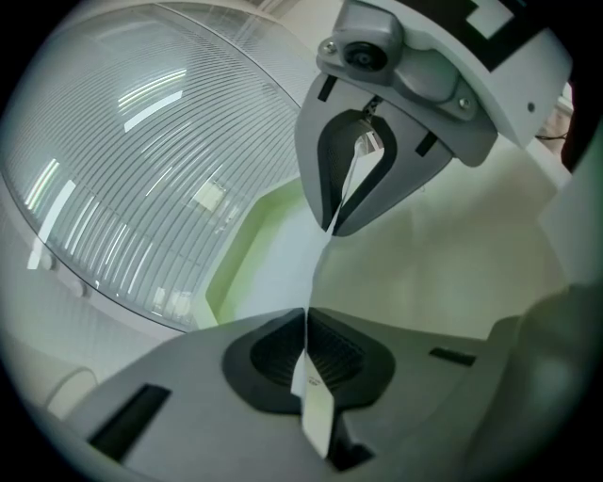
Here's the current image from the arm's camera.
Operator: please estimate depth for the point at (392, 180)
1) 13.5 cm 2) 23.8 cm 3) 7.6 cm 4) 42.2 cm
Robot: 3
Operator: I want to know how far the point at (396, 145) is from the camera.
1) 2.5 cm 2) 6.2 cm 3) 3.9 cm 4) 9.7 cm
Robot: 2
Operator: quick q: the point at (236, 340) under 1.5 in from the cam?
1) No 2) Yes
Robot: 1
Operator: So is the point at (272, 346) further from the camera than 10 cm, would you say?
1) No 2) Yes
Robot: 1
